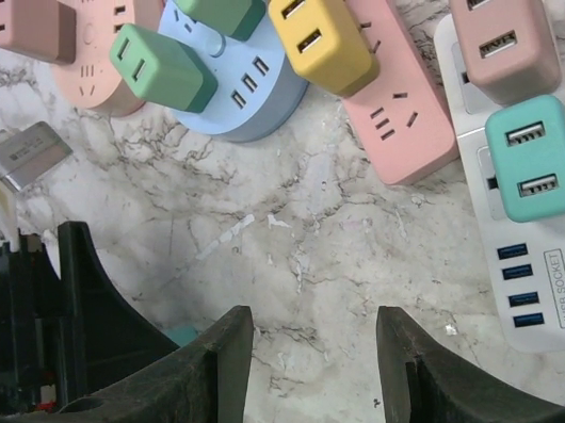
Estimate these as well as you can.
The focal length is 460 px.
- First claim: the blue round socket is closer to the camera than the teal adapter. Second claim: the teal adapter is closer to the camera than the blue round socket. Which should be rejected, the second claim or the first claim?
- The first claim
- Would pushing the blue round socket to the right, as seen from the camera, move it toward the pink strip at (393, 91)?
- Yes
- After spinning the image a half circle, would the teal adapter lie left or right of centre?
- Left
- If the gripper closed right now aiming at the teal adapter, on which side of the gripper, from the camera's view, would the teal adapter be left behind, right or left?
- Right
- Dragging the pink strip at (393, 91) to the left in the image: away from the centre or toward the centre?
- Toward the centre
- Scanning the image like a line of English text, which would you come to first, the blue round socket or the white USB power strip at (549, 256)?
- The blue round socket
